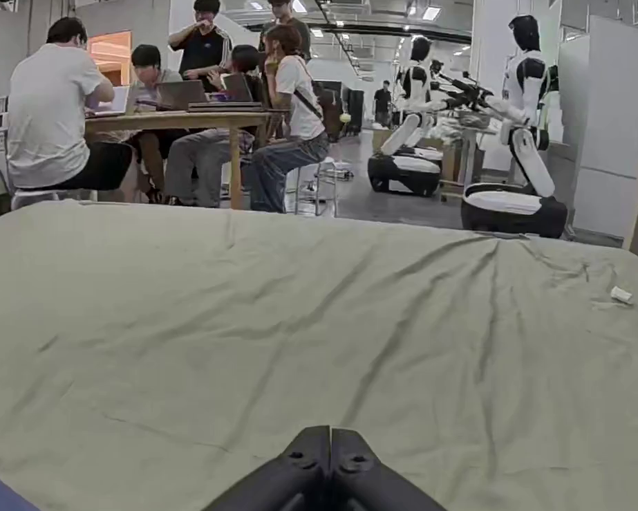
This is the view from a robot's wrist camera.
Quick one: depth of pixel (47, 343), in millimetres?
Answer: 452 mm.
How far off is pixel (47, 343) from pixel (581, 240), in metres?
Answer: 3.312 m.
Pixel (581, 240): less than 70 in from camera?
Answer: No.
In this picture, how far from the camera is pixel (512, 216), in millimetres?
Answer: 2258 mm.
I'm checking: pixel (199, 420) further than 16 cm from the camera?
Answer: Yes.
